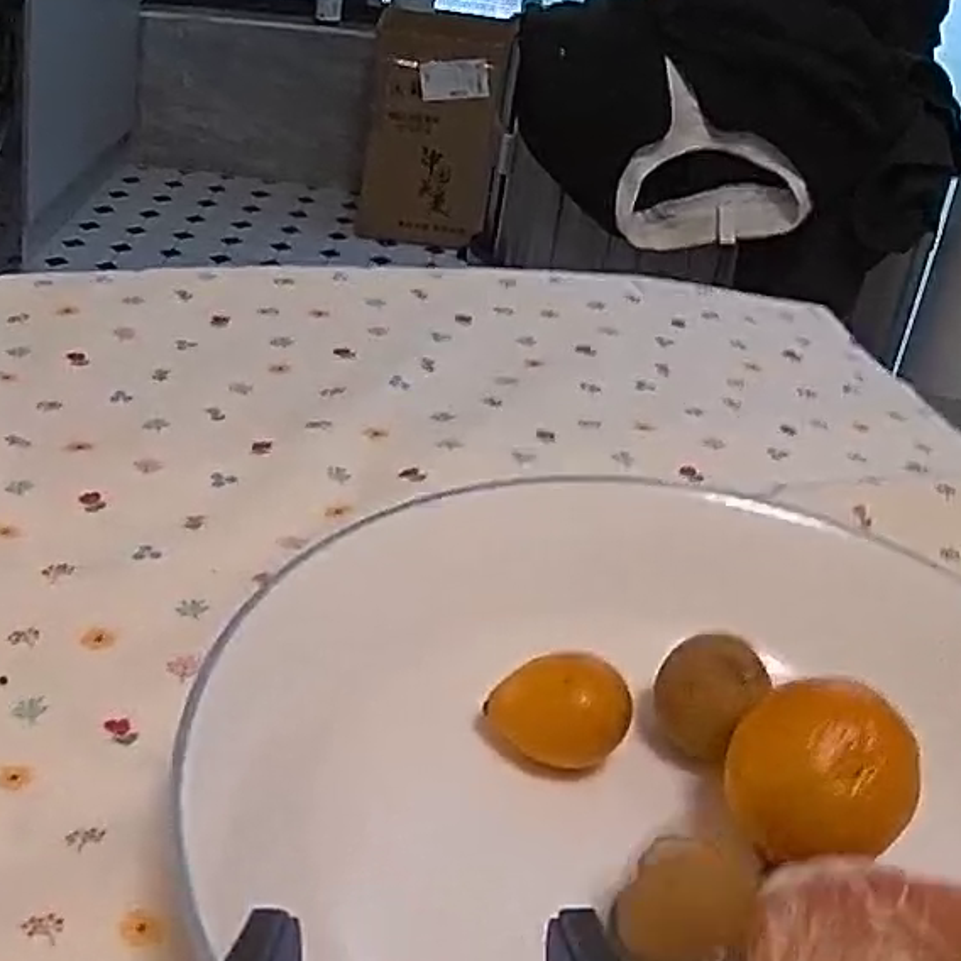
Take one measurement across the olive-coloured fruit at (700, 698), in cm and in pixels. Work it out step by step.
True size ≈ 2.7 cm
Edge pixels: (668, 745), (742, 639)
Size in pixels = √((742 - 668)² + (745 - 639)²) = 129 px
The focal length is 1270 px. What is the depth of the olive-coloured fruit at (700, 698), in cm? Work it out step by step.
Distance from the camera = focal length · true size / size in pixels = 1270 · 2.7 / 129 = 26.6 cm
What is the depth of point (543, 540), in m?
0.278
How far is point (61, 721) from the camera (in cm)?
25.6
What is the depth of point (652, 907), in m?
0.221
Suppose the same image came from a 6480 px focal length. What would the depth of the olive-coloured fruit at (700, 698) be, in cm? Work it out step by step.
Distance from the camera = focal length · true size / size in pixels = 6480 · 2.7 / 129 = 135.6 cm
